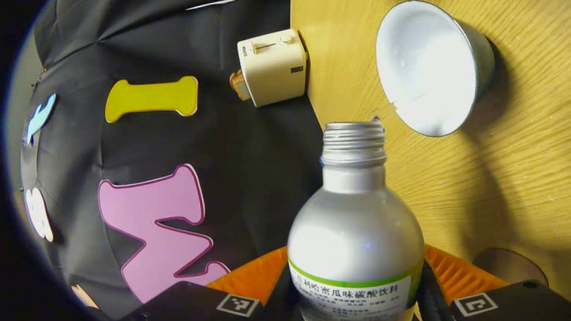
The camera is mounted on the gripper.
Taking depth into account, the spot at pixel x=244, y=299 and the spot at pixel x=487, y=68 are 0.157 meters apart.
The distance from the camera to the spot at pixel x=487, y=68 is 0.069 meters.
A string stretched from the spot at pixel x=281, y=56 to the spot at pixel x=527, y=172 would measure 0.541 meters.
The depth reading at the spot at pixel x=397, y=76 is 0.121 meters.
